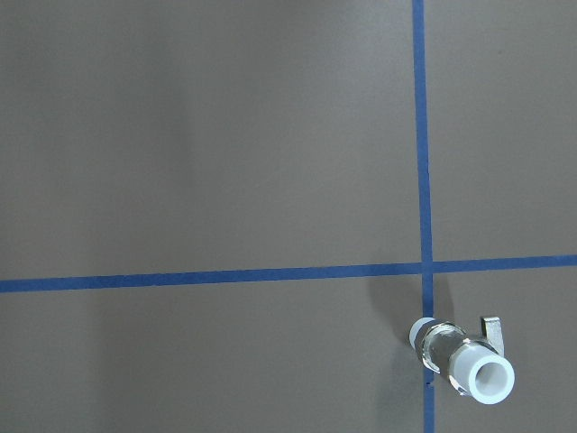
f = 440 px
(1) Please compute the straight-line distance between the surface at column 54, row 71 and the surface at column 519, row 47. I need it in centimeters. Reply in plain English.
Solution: Around 40.3 cm.
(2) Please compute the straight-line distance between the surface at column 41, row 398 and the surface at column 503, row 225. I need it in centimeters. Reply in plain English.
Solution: Around 42.3 cm.
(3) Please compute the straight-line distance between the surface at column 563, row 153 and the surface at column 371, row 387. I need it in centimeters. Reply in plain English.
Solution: Around 27.6 cm.
